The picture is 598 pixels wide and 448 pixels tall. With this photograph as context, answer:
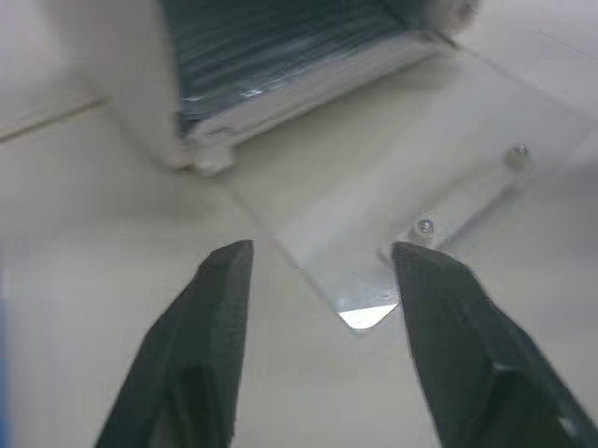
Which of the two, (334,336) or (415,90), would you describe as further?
(415,90)

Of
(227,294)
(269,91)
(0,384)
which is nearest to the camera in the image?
(227,294)

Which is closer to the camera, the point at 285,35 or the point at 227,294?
the point at 227,294

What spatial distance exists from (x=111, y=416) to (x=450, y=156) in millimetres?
250

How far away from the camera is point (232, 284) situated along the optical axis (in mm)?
78

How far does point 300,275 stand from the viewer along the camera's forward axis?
0.667 feet

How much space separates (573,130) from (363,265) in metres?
0.202

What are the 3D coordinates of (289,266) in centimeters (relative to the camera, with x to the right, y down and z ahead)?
(-0.6, 2.3, 20.7)

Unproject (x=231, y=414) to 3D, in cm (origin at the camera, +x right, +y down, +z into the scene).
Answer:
(-1.3, 3.7, 7.1)

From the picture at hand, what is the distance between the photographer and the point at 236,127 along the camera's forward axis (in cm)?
22.5

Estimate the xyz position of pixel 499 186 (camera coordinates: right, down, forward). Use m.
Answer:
(0.130, -0.026, 0.238)

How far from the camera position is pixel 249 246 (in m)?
0.099

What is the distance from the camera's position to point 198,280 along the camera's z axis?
78mm

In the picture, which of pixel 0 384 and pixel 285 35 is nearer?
pixel 0 384

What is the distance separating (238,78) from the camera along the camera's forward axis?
0.829 ft

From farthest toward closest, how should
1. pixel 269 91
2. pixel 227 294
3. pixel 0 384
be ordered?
pixel 269 91, pixel 0 384, pixel 227 294

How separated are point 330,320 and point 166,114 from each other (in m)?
0.141

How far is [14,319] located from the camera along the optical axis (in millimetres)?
184

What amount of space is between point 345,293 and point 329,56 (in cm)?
18.1

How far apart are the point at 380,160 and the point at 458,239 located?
0.244 ft

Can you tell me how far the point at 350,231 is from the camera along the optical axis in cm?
22.0

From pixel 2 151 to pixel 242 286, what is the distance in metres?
0.265

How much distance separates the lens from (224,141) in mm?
226
